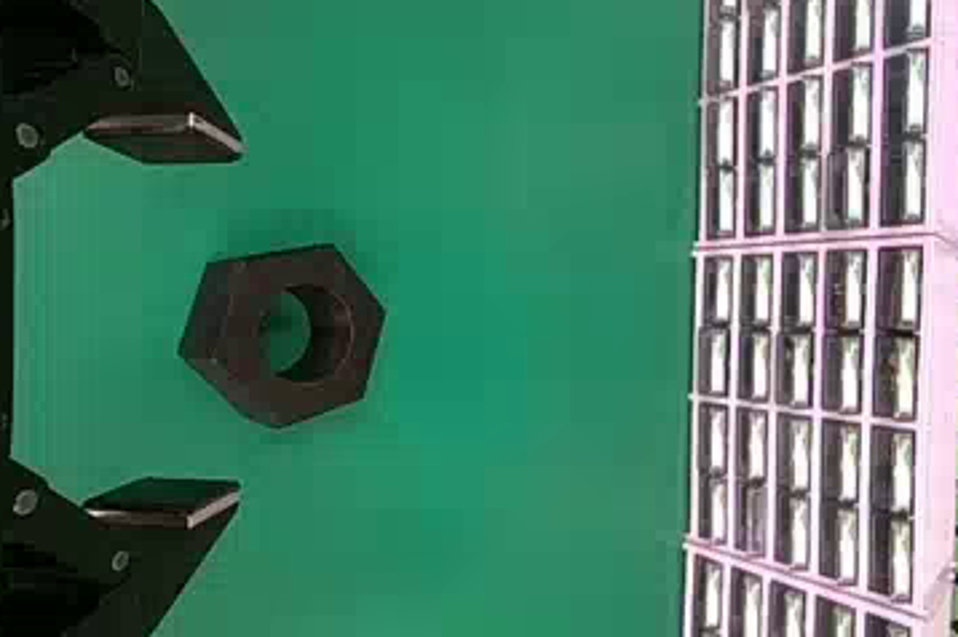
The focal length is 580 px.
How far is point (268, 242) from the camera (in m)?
0.32
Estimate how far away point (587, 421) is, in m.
0.52
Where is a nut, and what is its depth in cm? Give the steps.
Position in the image: (293, 394)
Edges: (193, 308), (374, 356)
Size in pixels = √((374 - 193)² + (356 - 308)²) = 187 px
Real size ≈ 9.2 cm
Distance = focal length × real size / size in pixels = 580 × 9.2 / 187 = 28.5 cm
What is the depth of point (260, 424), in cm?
32.0
